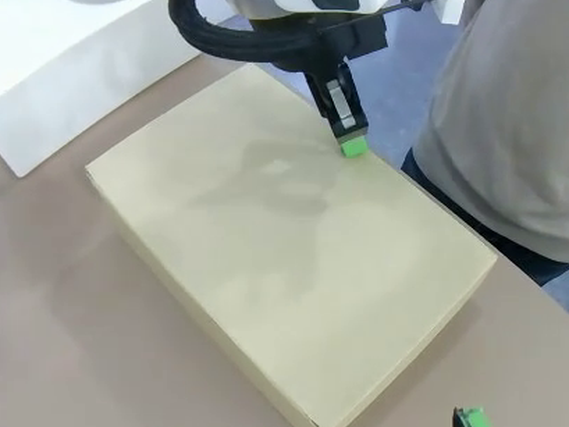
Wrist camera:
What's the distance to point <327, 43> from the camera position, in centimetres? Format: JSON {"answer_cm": 32.9}
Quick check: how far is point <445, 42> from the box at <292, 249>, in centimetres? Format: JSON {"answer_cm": 220.7}
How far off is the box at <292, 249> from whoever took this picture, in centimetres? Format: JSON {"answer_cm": 42.0}
